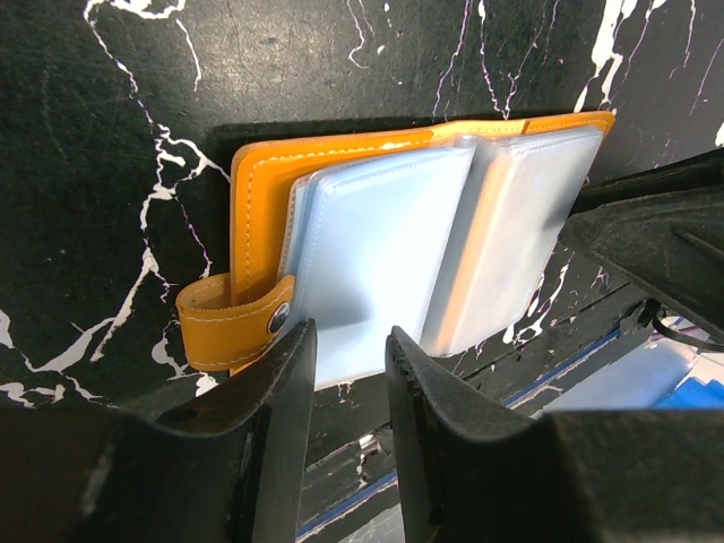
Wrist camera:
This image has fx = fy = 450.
What's the distance between the point at (639, 184) and the point at (713, 221), in metres? A rough figure will do. Format: JSON
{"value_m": 0.03}
More than 0.11 meters between the camera and the point at (639, 184)? Format: JSON
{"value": true}
Between the point at (396, 188) and the point at (534, 372), which is further from where the shot was taken? Format: JSON
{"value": "point at (534, 372)"}
So how far away from us is the point at (476, 333) in this picture, in metres? A rough figure will do. Format: JSON
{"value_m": 0.20}
whats closer to the camera the point at (578, 246) or the point at (389, 200)
Format: JSON
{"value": "point at (389, 200)"}
